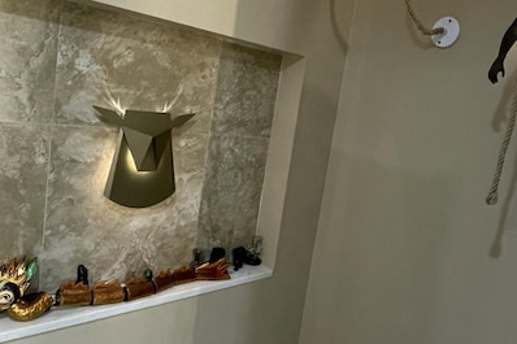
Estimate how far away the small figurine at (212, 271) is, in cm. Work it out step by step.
Opposite edges: (195, 271), (229, 268)
Physical size ≈ 13.5 cm
Size in the image = √((229 − 195)² + (271 − 268)²) = 34 px
Focal length ≈ 450 px
Depth = focal length × physical size / size in the image = 450 × 13.5 / 34 = 178.7 cm
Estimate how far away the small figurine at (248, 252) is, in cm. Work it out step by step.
Opposite edges: (253, 236), (253, 267)
Physical size ≈ 13.2 cm
Size in the image = 267 − 236 = 31 px
Depth = focal length × physical size / size in the image = 450 × 13.2 / 31 = 191.6 cm
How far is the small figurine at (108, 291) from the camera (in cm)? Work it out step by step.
Opposite edges: (91, 293), (125, 293)
Physical size ≈ 11.3 cm
Size in the image = 125 − 91 = 34 px
Depth = focal length × physical size / size in the image = 450 × 11.3 / 34 = 149.6 cm
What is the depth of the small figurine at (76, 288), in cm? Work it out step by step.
Opposite edges: (80, 264), (80, 306)
Physical size ≈ 13.3 cm
Size in the image = 306 − 264 = 42 px
Depth = focal length × physical size / size in the image = 450 × 13.3 / 42 = 142.5 cm
